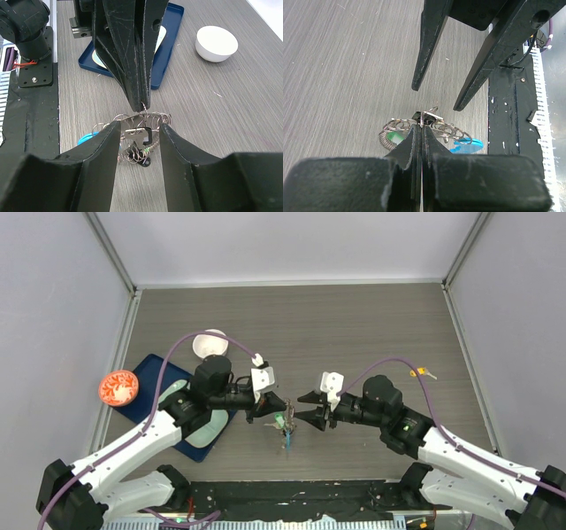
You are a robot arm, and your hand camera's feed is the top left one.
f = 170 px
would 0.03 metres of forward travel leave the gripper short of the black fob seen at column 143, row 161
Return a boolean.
true

